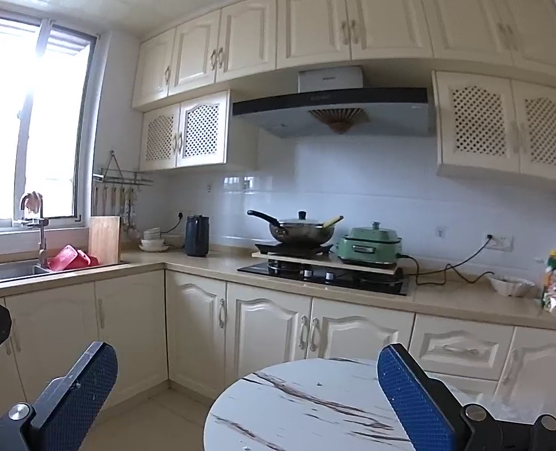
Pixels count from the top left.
* **further back: the point at 226,131 or the point at 341,240:** The point at 226,131.
* **the point at 238,10 distance from lens:** 1.49 meters.
* **camera range to the point at 146,224:** 2.02 meters.
* **closest to lens, the point at 117,287 or the point at 142,183:** The point at 117,287.
